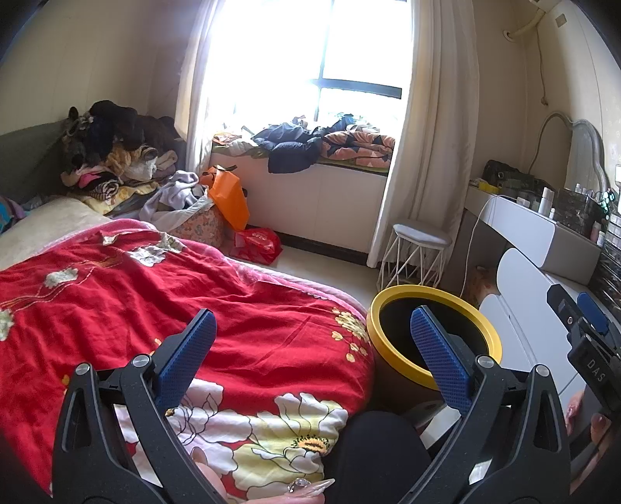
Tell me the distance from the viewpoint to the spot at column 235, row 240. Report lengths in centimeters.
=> ~157.3 cm.
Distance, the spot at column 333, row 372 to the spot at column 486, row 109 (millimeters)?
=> ~1649 mm.
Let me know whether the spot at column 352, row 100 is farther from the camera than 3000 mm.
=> No.
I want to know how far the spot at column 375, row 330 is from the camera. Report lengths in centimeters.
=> ~33.6 cm.
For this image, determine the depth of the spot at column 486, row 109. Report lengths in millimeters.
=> ~999 mm.
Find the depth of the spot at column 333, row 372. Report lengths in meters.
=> ~0.281 m.
